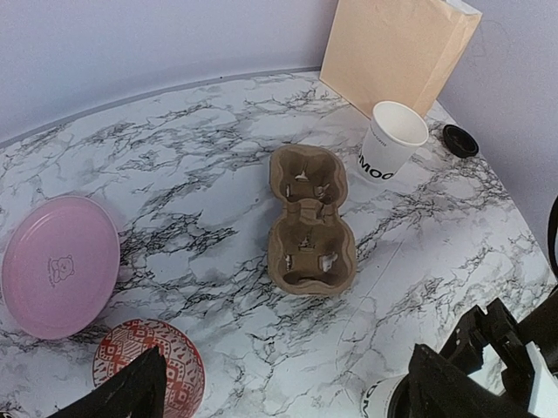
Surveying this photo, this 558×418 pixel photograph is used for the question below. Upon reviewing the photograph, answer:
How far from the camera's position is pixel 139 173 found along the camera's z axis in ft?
1.327

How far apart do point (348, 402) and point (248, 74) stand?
58.9 cm

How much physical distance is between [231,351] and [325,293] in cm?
12.7

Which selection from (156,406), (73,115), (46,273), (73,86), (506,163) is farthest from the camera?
(506,163)

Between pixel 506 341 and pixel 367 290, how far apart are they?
224 mm

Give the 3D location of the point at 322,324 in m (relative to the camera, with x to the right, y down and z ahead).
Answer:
(0.045, 0.132, 0.337)

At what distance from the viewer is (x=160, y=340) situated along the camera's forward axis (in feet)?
0.929

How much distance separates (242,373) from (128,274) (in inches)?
7.28

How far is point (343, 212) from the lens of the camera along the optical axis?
41.9cm

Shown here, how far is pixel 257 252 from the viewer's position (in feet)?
1.221

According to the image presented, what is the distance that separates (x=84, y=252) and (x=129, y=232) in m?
0.070

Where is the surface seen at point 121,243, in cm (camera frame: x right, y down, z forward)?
(-21.6, 3.8, 34.9)

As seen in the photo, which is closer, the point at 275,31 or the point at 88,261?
the point at 88,261

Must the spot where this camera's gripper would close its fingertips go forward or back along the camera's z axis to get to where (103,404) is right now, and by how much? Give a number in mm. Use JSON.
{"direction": "back", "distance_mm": 37}

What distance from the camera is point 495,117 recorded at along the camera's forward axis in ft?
1.798

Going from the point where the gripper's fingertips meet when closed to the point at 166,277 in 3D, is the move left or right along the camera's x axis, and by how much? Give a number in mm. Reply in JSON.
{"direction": "left", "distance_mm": 146}

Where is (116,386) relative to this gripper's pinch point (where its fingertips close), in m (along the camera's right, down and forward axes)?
(-0.049, -0.004, -0.028)

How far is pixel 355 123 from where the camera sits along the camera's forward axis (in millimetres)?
522

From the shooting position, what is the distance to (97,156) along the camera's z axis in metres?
0.410

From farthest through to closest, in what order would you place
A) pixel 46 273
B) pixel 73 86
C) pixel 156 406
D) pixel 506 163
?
pixel 506 163 → pixel 73 86 → pixel 46 273 → pixel 156 406

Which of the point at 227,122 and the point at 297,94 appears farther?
the point at 297,94

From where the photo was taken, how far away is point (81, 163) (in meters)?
0.399

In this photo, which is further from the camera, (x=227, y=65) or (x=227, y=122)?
(x=227, y=65)

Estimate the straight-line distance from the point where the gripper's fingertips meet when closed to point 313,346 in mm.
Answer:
254

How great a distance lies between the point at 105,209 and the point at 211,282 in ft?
0.630

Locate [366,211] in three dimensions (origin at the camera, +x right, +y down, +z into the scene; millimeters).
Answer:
(122, -5, 426)

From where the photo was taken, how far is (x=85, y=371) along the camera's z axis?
263mm
